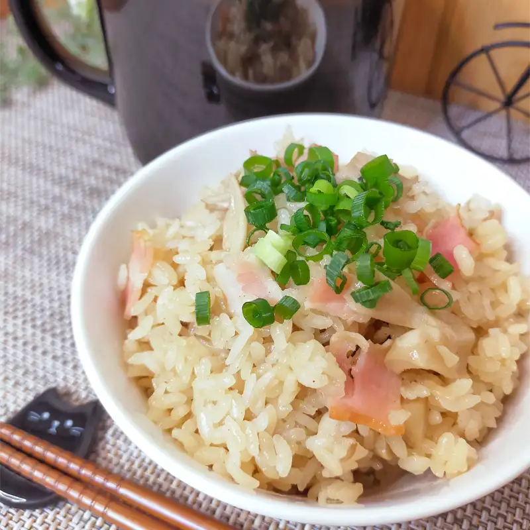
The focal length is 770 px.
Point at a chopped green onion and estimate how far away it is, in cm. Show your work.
Pixel: (336, 272)
Endpoints: (335, 293), (338, 252)
Apparent size = sqrt((338 - 335)^2 + (293 - 252)^2) = 41 px
Actual size: about 1.1 cm
Distance from the camera = focal length * actual size / apparent size = 770 * 1.1 / 41 = 20.7 cm
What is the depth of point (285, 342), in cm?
19.2
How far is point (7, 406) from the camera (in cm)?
23.4
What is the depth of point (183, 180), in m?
0.249
